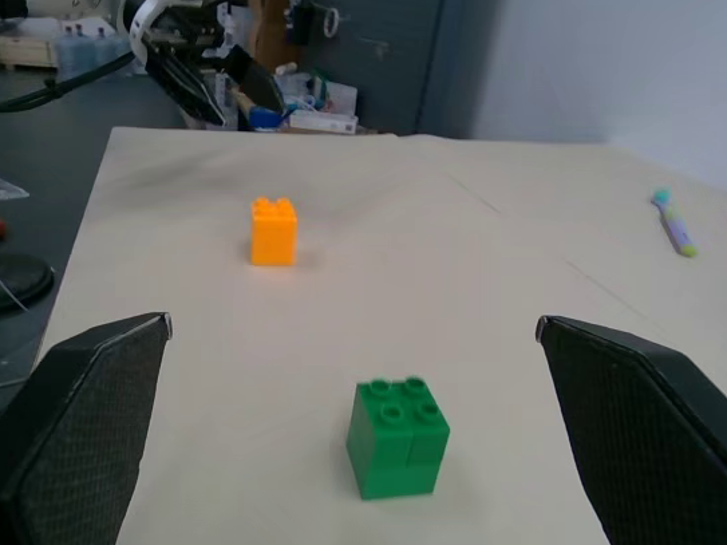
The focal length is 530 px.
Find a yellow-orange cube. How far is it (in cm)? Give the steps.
Position in the image: (273, 217)
Endpoints: (274, 202), (274, 264)
Span in the image = 264 - 202 = 62 px
True span: about 4.4 cm
Depth = focal length * true span / span in the image = 530 * 4.4 / 62 = 37.6 cm
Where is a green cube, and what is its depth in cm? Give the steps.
Position in the image: (399, 427)
Endpoints: (395, 382), (400, 495)
Span in the image = sqrt((400 - 395)^2 + (495 - 382)^2) = 113 px
True span: about 4.5 cm
Depth = focal length * true span / span in the image = 530 * 4.5 / 113 = 21.1 cm
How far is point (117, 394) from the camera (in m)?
0.08
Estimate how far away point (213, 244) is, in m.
0.41
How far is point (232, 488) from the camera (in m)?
0.21
